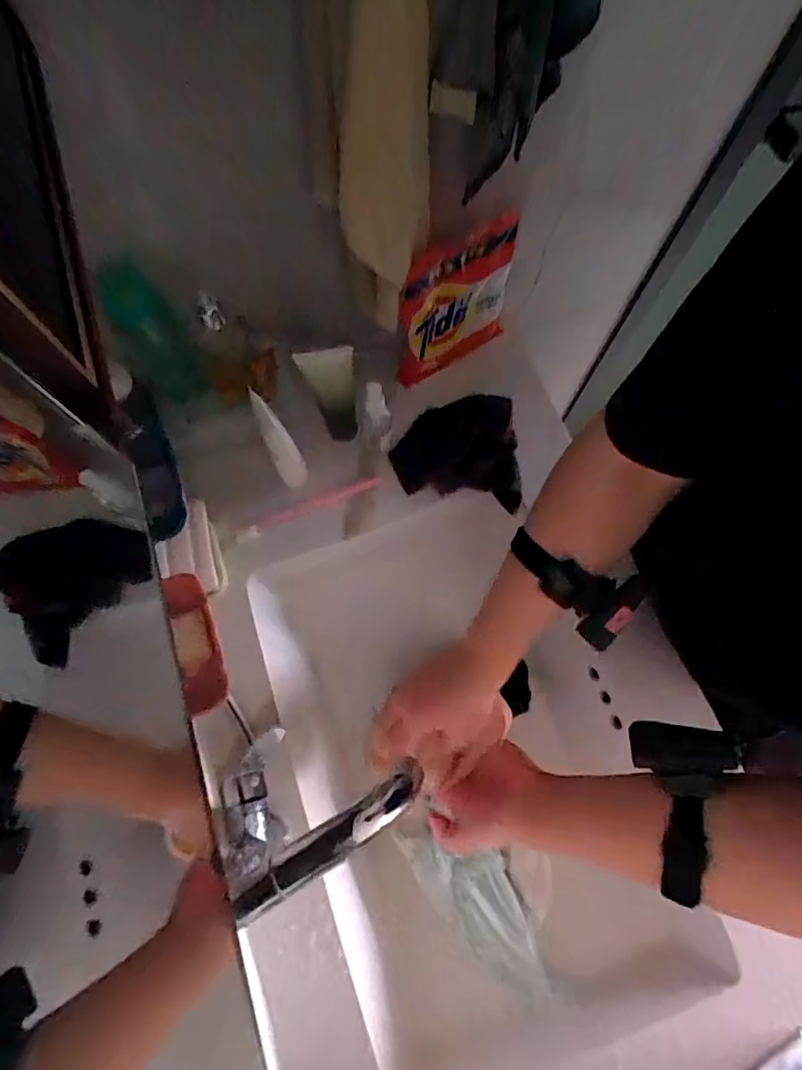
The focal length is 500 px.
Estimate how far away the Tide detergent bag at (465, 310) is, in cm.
62.4
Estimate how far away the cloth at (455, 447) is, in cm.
63.0
